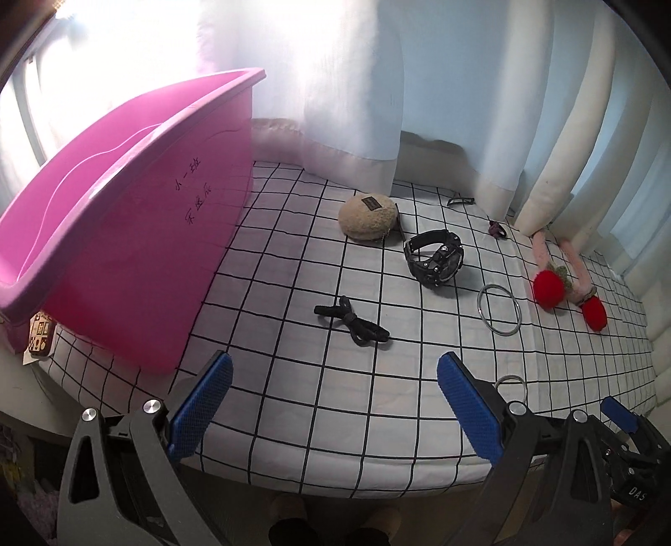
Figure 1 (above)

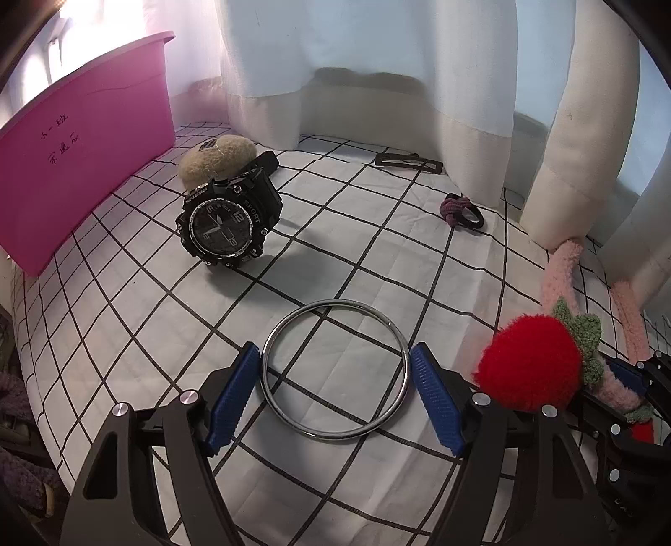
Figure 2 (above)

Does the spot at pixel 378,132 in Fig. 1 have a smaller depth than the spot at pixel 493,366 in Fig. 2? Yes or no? no
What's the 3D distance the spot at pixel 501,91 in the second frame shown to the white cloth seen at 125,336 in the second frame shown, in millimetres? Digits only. 310
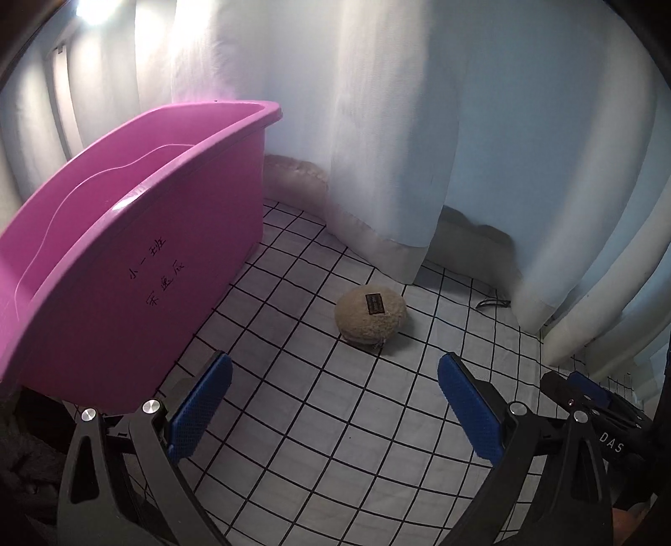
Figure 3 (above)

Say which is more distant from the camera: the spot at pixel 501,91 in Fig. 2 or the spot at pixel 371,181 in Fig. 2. spot at pixel 371,181 in Fig. 2
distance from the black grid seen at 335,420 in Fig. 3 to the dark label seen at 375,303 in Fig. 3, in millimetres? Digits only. 123
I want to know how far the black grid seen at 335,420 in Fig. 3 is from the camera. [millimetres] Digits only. 220
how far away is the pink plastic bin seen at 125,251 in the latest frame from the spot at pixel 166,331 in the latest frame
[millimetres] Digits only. 103
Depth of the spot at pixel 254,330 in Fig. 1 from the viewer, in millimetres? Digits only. 243
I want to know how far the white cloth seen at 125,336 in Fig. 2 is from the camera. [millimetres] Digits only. 123
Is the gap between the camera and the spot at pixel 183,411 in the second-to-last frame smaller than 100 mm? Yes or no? yes
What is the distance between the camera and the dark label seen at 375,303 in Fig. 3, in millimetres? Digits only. 258
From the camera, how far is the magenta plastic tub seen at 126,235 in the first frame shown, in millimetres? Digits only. 113
